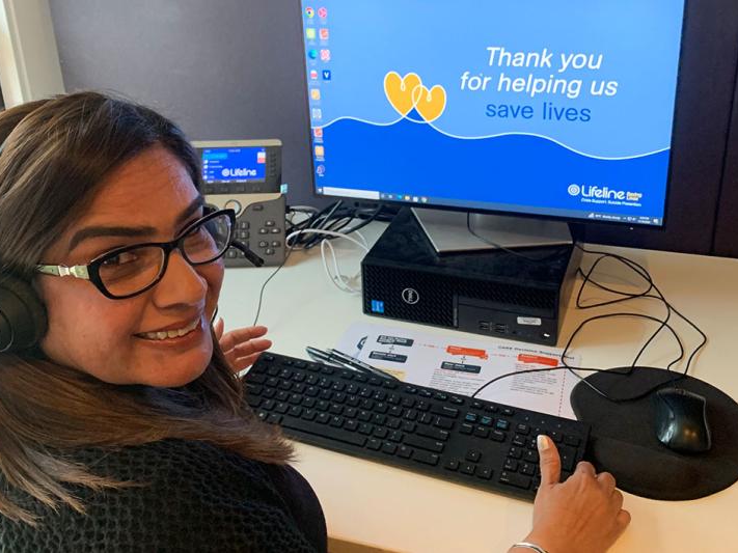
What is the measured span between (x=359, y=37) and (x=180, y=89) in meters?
0.55

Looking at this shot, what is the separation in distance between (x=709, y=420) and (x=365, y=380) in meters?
0.45

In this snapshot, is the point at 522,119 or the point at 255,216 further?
the point at 255,216

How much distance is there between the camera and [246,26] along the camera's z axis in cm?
157

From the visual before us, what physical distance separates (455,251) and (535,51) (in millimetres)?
331

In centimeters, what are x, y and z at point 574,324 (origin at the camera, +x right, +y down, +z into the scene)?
(32, 8, 129)

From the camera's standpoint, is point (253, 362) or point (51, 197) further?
point (253, 362)

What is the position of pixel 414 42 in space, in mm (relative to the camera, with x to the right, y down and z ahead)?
(70, -360, 1251)

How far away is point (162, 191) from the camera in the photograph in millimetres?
784

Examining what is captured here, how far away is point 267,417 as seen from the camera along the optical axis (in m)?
1.10

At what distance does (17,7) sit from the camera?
1661mm

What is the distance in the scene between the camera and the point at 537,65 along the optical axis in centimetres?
121

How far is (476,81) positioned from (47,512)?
34.2 inches

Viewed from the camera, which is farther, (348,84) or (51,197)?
(348,84)

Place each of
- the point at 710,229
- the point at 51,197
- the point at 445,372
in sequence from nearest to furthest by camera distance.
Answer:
the point at 51,197 → the point at 445,372 → the point at 710,229

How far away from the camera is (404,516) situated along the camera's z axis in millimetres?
949

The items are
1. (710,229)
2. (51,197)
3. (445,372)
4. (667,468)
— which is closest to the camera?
(51,197)

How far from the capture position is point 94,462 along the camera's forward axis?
699 millimetres

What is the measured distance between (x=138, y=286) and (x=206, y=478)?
0.63 ft

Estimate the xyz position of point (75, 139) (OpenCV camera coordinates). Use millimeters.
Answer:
(-268, -125, 738)

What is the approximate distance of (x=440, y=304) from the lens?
1.29 meters

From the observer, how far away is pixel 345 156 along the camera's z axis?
1367 millimetres

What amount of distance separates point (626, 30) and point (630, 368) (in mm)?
476
